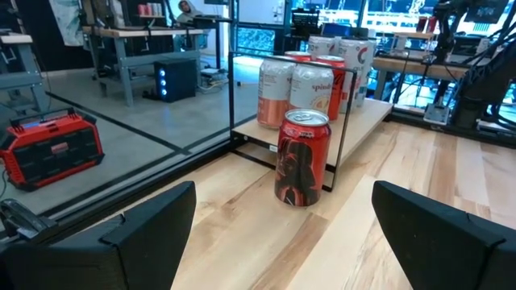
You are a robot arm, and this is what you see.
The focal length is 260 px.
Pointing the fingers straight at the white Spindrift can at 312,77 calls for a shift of 65 mm to the right and 20 mm up.
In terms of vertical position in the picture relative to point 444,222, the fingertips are further up.
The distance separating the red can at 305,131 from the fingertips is 200 mm.
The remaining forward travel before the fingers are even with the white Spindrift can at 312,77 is 297 mm.
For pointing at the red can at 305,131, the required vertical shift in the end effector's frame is down.
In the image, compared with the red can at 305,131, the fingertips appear lower.
